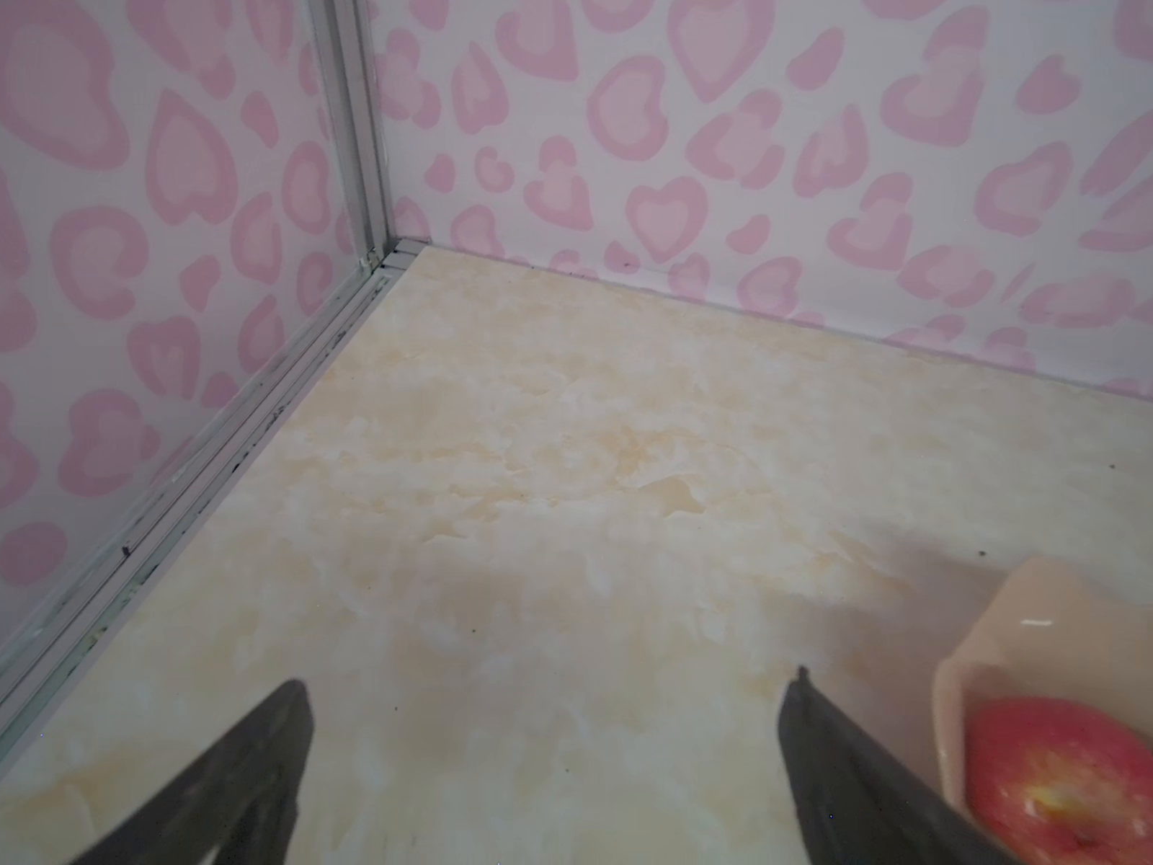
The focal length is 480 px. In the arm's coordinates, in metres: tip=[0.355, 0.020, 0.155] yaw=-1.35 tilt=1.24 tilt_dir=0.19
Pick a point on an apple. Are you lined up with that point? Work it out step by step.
Apple: pixel (1071, 788)
Where the gripper would land if it went straight down: (508, 829)
Offset right in the picture ≈ 0.191 m
Offset up in the picture ≈ 0.002 m
Picture right, in the arm's axes = (cos(yaw), sin(yaw)) = (cos(-1.35), sin(-1.35)) = (0.219, -0.976)
Picture up, in the arm's axes = (-sin(yaw), cos(yaw)) = (0.976, 0.219)
Move = offset right × picture right + offset up × picture up = 0.191 × (0.219, -0.976) + 0.002 × (0.976, 0.219) = (0.044, -0.186) m
Target = tip + move = (0.355, 0.020) + (0.044, -0.186) = (0.399, -0.166) m
Distance to move = √(0.044² + (-0.186)²) = 0.191 m
Lined up (within 0.02 m)? 0.191 ≥ 0.02, so no
